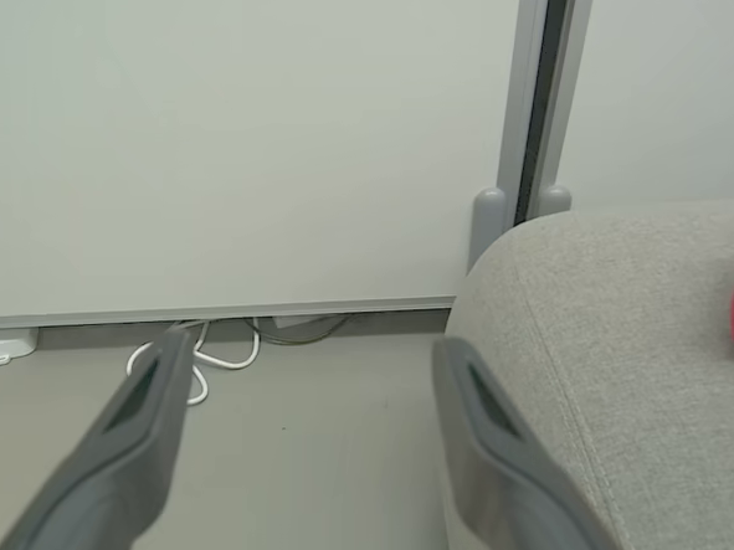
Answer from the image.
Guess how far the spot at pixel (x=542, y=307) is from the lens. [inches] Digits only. 15.8
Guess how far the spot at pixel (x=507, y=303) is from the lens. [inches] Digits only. 16.8
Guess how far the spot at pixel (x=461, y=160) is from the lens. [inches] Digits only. 29.8
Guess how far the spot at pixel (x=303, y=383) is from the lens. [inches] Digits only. 32.9
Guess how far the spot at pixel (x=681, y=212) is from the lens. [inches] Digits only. 18.7
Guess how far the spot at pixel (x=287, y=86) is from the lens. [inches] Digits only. 27.2
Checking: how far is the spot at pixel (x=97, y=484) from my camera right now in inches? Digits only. 2.7
